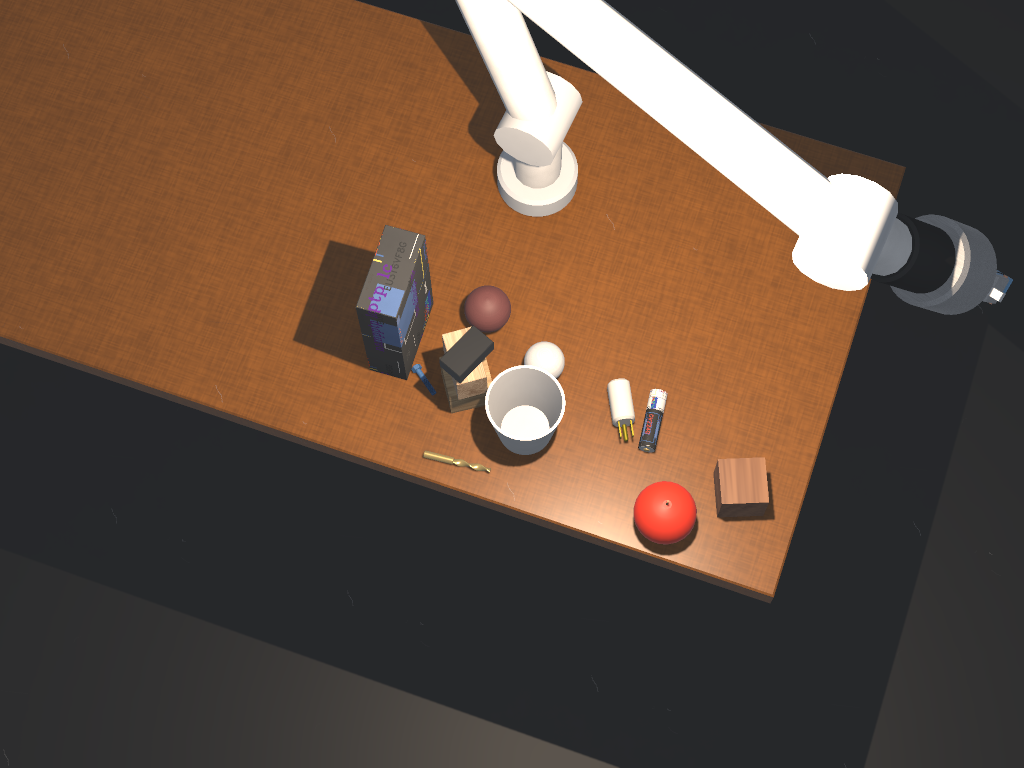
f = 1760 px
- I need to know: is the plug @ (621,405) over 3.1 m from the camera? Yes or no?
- No
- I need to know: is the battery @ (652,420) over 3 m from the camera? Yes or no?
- No
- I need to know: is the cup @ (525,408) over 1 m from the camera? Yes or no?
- Yes
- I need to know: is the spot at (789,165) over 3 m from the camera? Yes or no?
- No
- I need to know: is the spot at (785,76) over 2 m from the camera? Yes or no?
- Yes
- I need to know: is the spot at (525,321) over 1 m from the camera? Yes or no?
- Yes
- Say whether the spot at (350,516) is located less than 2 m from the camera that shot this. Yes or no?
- No
